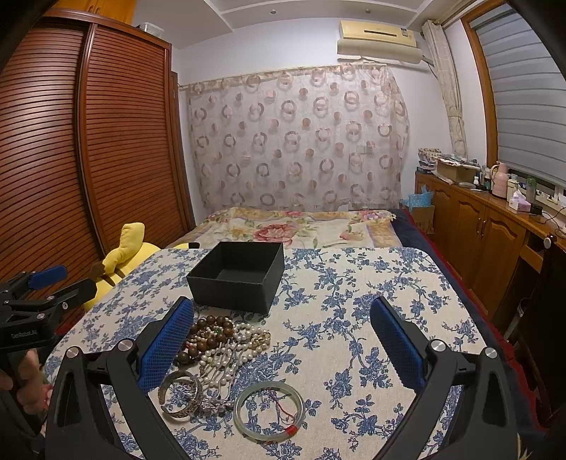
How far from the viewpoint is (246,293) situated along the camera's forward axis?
0.29 meters

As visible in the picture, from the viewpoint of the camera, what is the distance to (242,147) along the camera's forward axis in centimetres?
210.1

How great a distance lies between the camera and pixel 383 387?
17.3 cm

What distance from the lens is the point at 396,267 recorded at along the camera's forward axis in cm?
37.5

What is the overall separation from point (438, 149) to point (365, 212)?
1.36 meters

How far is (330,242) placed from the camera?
3.718 ft

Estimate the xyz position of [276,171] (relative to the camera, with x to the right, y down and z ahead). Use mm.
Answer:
(-52, -691, 2165)

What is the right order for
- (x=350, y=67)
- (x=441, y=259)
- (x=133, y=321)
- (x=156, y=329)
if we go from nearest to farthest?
(x=156, y=329), (x=133, y=321), (x=441, y=259), (x=350, y=67)

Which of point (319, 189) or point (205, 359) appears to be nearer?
point (205, 359)

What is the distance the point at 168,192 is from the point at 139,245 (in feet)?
2.23

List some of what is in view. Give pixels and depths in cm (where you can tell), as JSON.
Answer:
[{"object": "tabletop", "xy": [389, 283], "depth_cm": 33.6}, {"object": "jade bangle", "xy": [269, 410]}, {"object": "empty black box", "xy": [237, 276]}]

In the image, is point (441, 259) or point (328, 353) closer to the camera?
point (328, 353)

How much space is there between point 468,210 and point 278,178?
1.78m

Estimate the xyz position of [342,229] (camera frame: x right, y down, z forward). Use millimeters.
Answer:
(359, -53, 1257)

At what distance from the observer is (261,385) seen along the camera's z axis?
0.649ft

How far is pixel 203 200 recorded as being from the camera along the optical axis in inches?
94.33

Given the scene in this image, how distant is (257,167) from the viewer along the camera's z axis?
217.3 cm

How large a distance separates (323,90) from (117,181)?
76.21 inches
